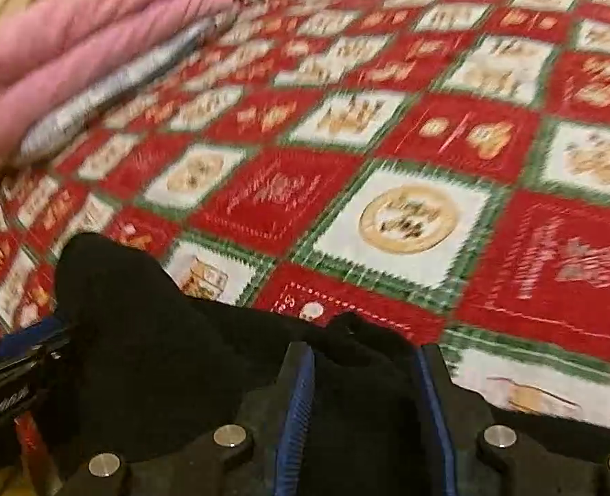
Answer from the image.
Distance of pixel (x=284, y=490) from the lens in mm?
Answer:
68 millimetres
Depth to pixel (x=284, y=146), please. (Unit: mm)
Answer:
321 millimetres
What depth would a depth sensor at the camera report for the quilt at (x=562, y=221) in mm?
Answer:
191 millimetres
